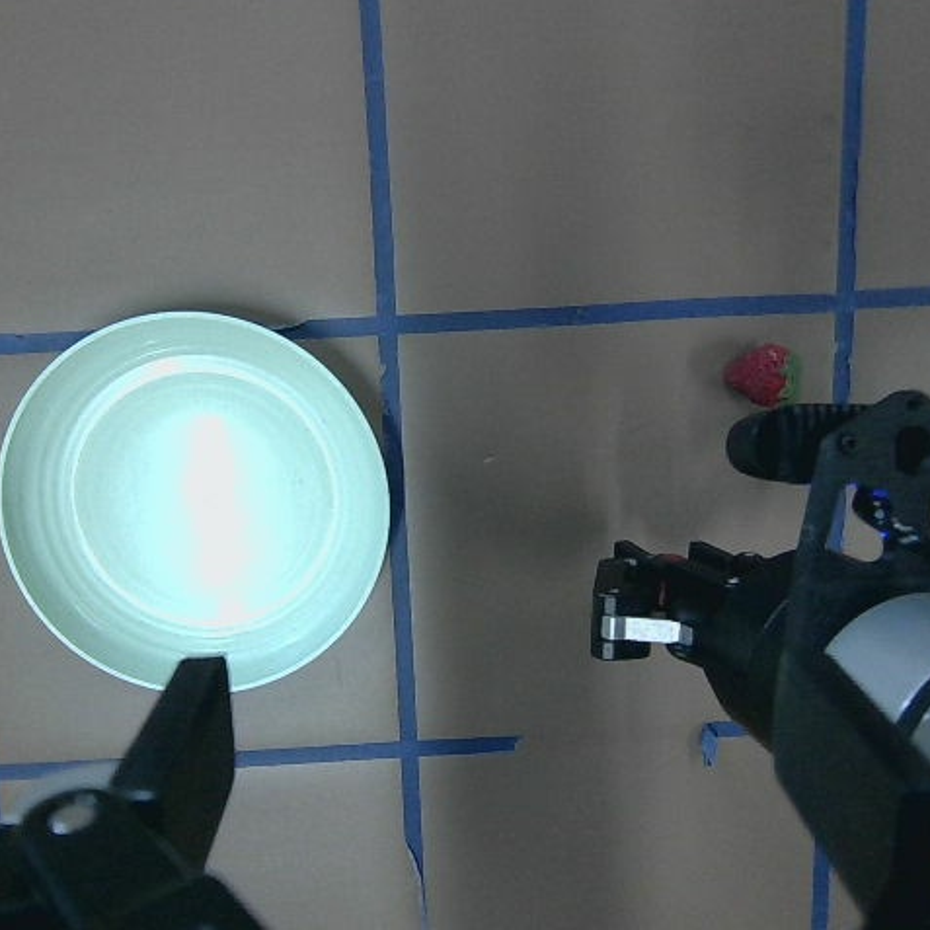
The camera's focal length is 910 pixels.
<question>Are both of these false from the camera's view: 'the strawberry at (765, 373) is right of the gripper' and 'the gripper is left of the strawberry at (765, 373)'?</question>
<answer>No</answer>
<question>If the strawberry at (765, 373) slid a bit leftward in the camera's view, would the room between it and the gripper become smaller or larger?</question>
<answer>Smaller</answer>
